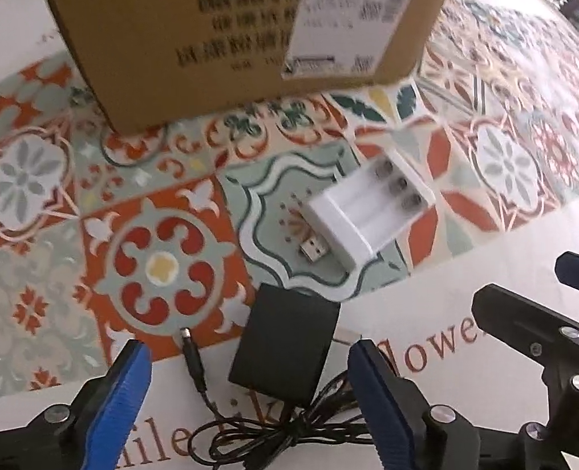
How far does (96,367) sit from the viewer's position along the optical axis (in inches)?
6.50

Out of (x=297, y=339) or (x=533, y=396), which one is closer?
(x=297, y=339)

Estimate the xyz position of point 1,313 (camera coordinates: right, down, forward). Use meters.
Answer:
(-0.184, 0.049, 0.166)

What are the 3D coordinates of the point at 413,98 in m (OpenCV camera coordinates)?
(0.104, -0.112, 0.261)

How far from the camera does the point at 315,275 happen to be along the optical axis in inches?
7.83

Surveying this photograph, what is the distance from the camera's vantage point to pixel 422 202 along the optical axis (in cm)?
21.0

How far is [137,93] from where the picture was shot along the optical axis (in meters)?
0.185

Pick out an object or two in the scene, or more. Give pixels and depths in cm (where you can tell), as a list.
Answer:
- black power adapter (283, 344): 15.7 cm
- open cardboard box (247, 0): 15.3 cm
- tangled black cable (281, 432)
- white battery charger (373, 209): 20.8 cm

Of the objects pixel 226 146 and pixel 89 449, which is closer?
pixel 89 449

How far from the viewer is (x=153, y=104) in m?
0.198

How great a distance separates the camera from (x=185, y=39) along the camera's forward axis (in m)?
0.163

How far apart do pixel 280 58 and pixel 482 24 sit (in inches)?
12.93

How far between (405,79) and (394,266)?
0.549 feet

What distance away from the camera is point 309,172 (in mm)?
223

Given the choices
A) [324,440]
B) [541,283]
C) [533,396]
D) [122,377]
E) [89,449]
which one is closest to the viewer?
[89,449]

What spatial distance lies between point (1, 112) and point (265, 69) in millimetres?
238

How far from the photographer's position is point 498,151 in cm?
25.4

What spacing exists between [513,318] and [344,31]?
0.604 ft
